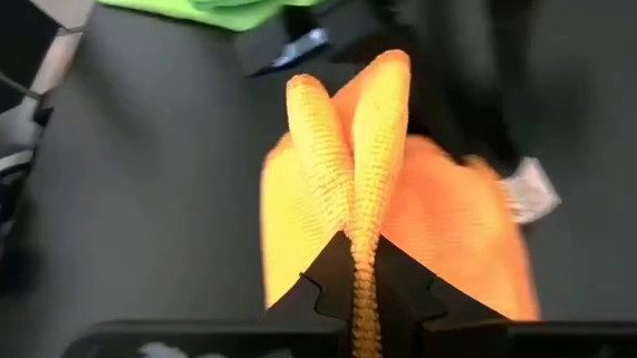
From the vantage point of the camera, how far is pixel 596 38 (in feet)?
0.565

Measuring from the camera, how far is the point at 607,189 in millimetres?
145

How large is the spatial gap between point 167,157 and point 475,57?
0.668 ft

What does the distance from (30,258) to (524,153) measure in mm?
328

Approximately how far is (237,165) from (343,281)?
0.543ft

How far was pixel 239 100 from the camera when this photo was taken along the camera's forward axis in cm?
24.7

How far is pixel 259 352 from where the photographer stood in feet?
0.116

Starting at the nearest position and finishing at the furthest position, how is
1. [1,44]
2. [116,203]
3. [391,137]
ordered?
[391,137]
[116,203]
[1,44]

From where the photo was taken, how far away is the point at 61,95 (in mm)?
341

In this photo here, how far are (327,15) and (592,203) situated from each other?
135 mm

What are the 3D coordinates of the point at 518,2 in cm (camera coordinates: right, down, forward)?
(10.9, -9.6, 19.6)

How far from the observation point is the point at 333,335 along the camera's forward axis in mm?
34

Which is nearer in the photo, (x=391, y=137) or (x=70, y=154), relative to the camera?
(x=391, y=137)

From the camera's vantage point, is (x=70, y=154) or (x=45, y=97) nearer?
(x=70, y=154)

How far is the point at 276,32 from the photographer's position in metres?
0.164

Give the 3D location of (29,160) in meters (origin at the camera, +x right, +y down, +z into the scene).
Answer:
(-0.253, -0.017, 0.316)

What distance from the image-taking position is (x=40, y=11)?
6.935 ft

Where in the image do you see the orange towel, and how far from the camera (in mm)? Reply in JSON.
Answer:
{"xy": [351, 222], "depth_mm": 100}
